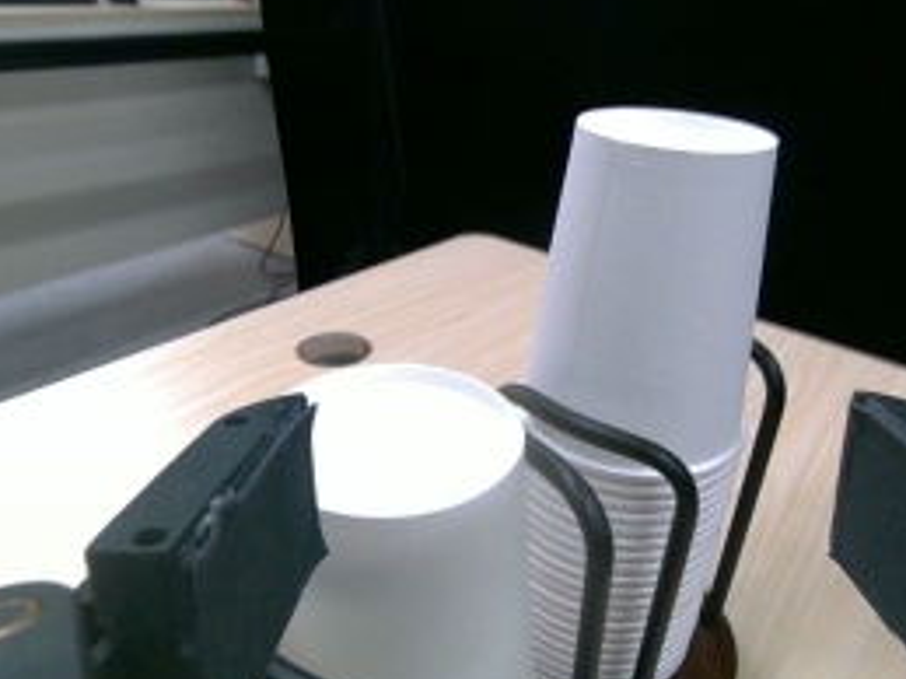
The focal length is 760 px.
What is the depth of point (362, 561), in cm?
13.6
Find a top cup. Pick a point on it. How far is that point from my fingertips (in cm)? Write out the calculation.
Where the fingertips would meet: at (569, 443), depth ~ 11.4 cm
Top cup: at (641, 348), depth ~ 20.2 cm
Forward = object depth - fingertip depth = 20.2 - 11.4 = 8.8 cm
Right of the fingertips ~ 2.7 cm
Down from the fingertips ~ -2.0 cm
Total distance = sqrt(forward**2 + right**2 + down**2) = sqrt(8.8**2 + 2.7**2 + (-2.0)**2) = 9.4 cm
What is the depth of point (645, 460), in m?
0.196
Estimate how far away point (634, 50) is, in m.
0.869
